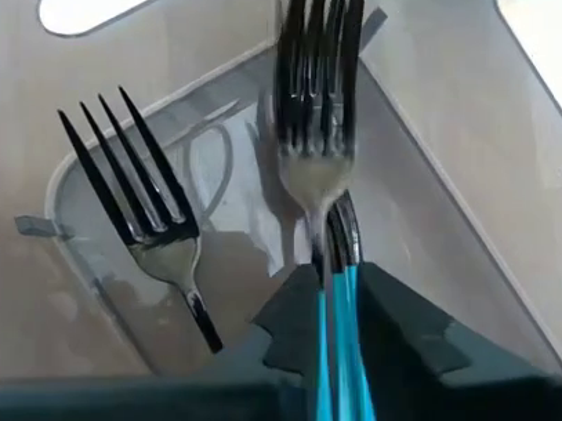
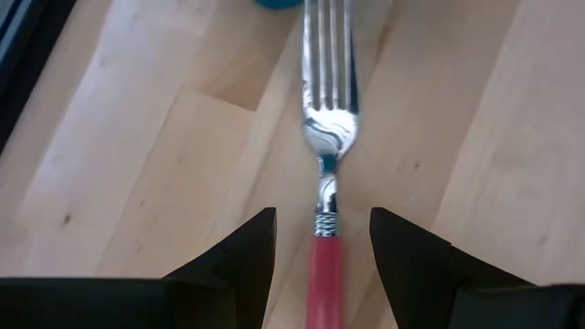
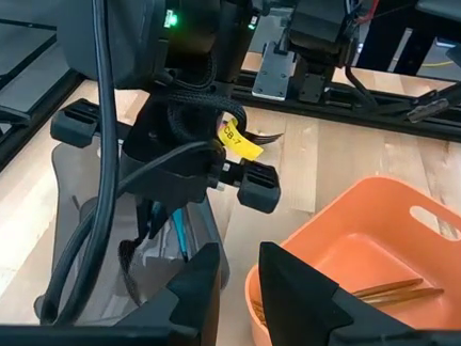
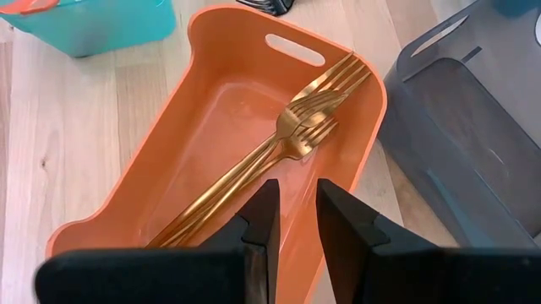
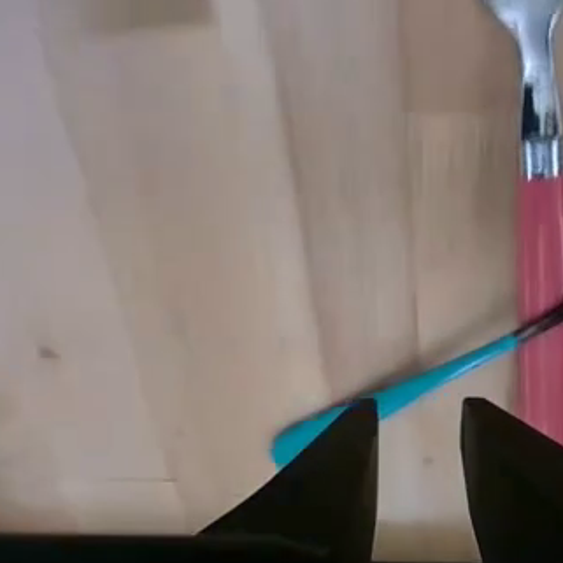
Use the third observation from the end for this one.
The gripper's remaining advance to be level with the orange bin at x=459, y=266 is 17 cm.
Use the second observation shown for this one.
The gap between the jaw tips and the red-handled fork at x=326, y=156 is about 3 cm.
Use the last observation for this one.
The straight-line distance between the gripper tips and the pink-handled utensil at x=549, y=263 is 7 cm.
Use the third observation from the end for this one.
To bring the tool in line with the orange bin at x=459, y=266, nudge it right.
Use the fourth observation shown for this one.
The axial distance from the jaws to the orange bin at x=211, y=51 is 13 cm.
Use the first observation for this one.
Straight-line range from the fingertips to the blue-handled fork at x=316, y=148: 4 cm.
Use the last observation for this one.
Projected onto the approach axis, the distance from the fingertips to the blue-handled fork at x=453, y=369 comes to 6 cm.
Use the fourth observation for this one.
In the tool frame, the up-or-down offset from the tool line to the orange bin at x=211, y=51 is 5 cm up.
